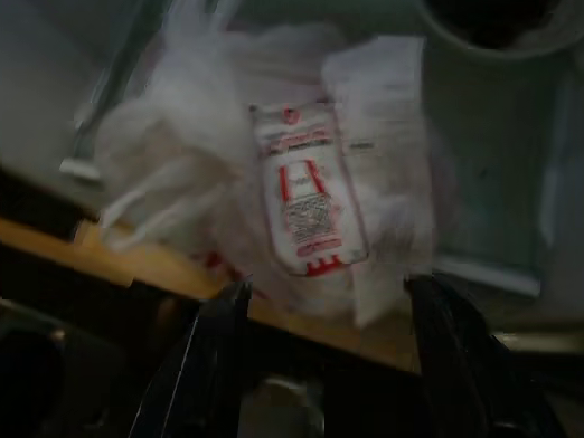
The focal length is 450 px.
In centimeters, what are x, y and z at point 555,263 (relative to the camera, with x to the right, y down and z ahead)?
(21.4, 3.6, 36.7)

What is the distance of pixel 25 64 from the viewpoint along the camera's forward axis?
1.238 feet

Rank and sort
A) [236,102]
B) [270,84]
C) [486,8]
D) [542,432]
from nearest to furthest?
[542,432], [236,102], [270,84], [486,8]

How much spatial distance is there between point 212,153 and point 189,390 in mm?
176

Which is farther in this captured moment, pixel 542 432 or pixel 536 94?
pixel 536 94

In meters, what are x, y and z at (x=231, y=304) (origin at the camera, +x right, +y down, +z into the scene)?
(-0.013, 0.018, 0.094)

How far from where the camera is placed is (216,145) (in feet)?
0.761

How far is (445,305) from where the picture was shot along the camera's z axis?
9.3 centimetres

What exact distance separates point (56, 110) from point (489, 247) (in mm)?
418

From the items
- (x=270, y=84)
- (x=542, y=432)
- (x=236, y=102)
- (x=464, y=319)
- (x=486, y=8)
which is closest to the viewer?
(x=542, y=432)

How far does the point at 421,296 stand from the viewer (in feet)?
0.338

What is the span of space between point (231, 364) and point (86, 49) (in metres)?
0.447

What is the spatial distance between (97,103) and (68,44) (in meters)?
0.070

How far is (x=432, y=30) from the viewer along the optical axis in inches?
17.17

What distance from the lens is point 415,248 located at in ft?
0.892

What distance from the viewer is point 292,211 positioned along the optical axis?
0.867 feet

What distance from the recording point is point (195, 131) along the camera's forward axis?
0.230 metres

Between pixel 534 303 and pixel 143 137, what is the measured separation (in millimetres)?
325

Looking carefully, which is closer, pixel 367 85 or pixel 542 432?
pixel 542 432

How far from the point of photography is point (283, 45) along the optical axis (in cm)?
28.9

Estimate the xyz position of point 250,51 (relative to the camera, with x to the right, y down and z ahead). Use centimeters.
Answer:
(-2.7, -10.7, 28.4)

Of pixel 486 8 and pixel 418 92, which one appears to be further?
pixel 486 8
